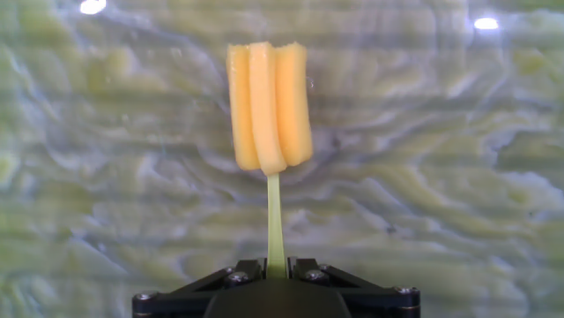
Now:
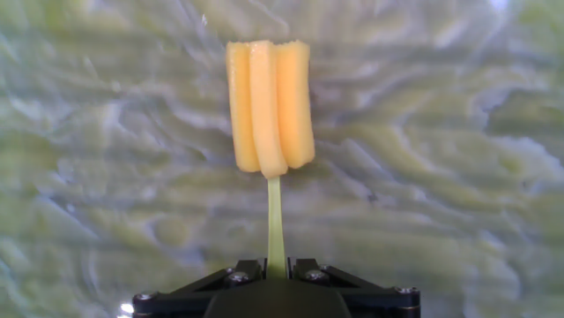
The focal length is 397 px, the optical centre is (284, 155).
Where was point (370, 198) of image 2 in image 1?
[389, 230]
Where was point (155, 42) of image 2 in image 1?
[188, 97]
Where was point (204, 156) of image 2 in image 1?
[233, 197]
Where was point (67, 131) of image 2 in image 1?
[102, 178]
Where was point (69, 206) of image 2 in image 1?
[100, 245]
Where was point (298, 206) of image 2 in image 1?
[319, 237]
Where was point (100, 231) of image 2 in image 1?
[133, 268]
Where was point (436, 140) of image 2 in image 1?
[449, 178]
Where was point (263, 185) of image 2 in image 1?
[289, 221]
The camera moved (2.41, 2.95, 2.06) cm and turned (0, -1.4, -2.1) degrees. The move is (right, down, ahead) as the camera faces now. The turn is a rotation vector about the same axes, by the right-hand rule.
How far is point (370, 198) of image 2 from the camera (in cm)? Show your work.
In image 1: (389, 230)
Lens distortion: small
Corrected for the turn = (389, 230) rotated by (0, 1.4, 2.1) degrees = (397, 235)
Disparity in y = 235 − 198 = 37 px
Pixels from centre = 235 − 155 = 80 px
Depth = (focal length × move down − pixels from centre × move ahead) ÷ disparity = (397 × 2.95 − 80 × 2.06) ÷ 37 = (1171.15 − 164.8) ÷ 37 = 1006.35 ÷ 37 = 27.2 cm
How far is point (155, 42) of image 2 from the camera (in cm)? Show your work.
In image 1: (188, 97)
Lens distortion: small
Corrected for the turn = (188, 97) rotated by (0, 1.4, 2.1) degrees = (200, 94)
Disparity in y = 94 − 42 = 52 px
Pixels from centre = 94 − 155 = -61 px
Depth = (focal length × move down − pixels from centre × move ahead) ÷ disparity = (397 × 2.95 − (-61) × 2.06) ÷ 52 = (1171.15 − (-125.66)) ÷ 52 = 1296.81 ÷ 52 = 24.9 cm
